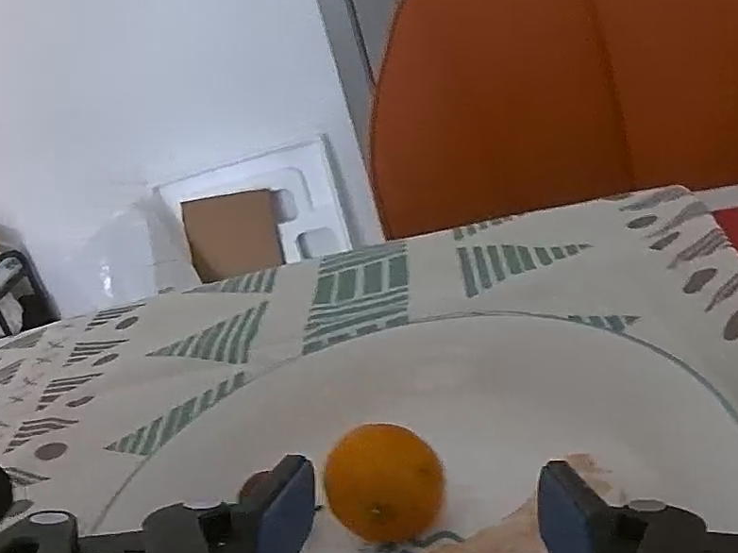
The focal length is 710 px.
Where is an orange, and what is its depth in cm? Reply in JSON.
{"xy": [383, 479], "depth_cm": 21.0}
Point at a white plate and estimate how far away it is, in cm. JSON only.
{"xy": [504, 394], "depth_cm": 25.4}
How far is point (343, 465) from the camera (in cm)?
21.4
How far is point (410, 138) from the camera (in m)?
0.612
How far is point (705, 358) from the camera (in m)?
0.262
